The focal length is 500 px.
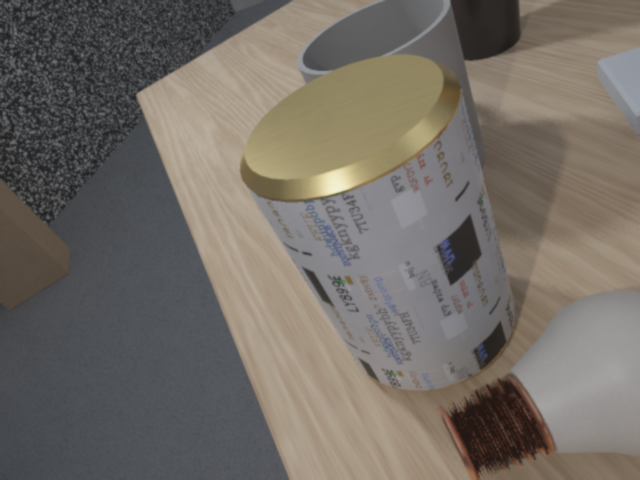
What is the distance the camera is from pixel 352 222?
138 millimetres

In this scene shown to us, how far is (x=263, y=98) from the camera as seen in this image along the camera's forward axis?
0.494m

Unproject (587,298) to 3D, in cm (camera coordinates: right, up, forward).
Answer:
(8.2, -1.8, 15.2)

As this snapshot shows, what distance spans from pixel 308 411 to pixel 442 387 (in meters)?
0.059

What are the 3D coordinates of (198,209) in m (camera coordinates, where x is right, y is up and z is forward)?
(-0.094, 0.023, 0.383)

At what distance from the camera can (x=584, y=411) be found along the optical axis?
0.445 feet

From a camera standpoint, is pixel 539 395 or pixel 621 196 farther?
pixel 621 196

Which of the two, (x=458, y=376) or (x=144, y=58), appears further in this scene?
(x=144, y=58)

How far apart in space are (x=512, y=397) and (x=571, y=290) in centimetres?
7.9

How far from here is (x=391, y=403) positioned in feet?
0.657

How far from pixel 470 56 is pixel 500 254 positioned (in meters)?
0.246

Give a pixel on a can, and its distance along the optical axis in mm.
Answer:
(388, 218), 137 mm

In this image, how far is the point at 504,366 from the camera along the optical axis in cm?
19.2

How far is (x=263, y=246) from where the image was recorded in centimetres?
31.3

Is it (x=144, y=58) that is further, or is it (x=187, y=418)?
(x=144, y=58)

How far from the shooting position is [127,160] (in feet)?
7.740

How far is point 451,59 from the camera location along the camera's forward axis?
23.8 cm

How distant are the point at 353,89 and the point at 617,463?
14.5 cm
